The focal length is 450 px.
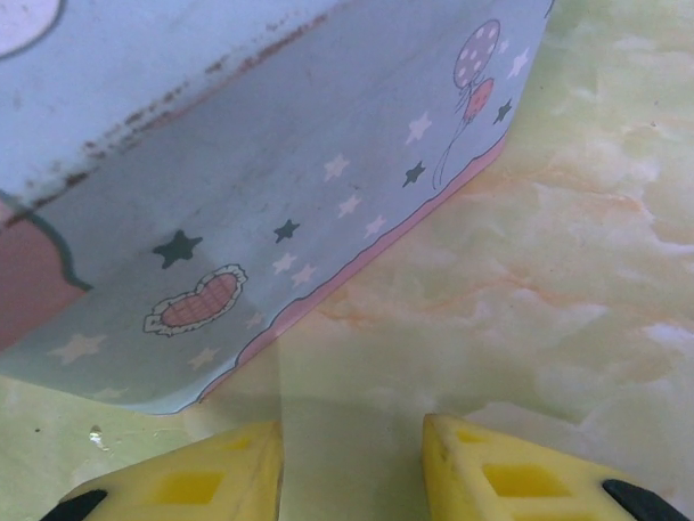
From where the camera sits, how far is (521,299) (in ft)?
0.357

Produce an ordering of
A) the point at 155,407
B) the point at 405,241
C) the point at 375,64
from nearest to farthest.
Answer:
the point at 375,64 < the point at 155,407 < the point at 405,241

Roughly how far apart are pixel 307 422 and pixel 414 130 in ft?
0.219

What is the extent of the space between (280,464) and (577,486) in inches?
2.23

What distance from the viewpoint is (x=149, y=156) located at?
47 mm

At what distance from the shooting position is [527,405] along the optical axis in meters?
0.098

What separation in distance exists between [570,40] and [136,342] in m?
0.156

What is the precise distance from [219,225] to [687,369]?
0.345 ft

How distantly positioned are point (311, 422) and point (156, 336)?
4.4 cm

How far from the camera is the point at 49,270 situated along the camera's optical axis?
0.157 feet

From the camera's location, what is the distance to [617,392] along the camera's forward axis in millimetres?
98

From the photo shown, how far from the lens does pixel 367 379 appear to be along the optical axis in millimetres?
103

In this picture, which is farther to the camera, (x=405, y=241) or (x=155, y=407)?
(x=405, y=241)

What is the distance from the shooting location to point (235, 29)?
4.8 cm

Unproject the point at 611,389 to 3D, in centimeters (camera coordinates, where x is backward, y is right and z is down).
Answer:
(-9.8, 5.9, 2.9)

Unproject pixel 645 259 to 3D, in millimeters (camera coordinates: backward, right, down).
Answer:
(-111, 75, 0)

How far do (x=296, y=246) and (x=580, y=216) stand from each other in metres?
0.080

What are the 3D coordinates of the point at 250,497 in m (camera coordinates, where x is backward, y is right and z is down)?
(-0.066, -0.015, 0.036)

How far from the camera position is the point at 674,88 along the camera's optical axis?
13.3 centimetres

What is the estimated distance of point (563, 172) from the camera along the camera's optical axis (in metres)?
0.124

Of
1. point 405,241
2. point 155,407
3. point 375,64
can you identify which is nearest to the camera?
point 375,64

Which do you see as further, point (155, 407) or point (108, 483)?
point (155, 407)

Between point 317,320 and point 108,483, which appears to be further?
point 317,320
